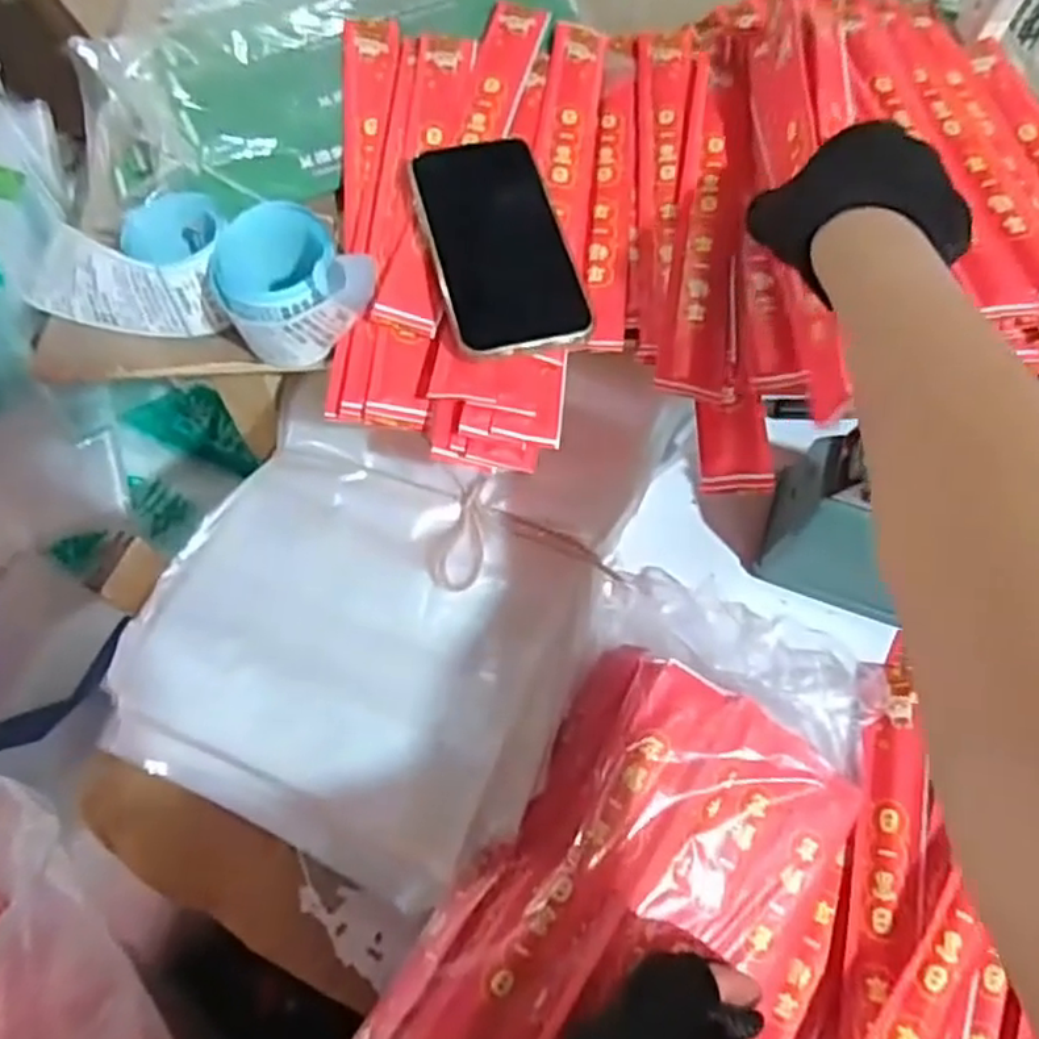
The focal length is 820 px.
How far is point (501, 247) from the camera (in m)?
0.449
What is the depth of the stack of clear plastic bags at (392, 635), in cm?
48.0
